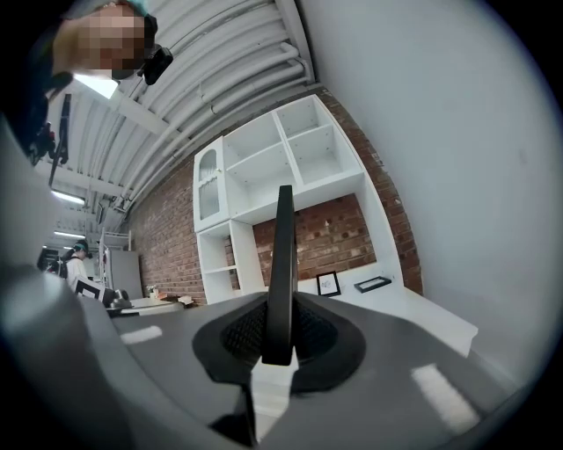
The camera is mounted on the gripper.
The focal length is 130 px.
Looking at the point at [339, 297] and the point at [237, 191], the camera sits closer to the point at [339, 297].
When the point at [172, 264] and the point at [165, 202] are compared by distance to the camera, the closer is the point at [172, 264].
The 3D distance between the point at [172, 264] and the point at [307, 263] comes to 59 inches.
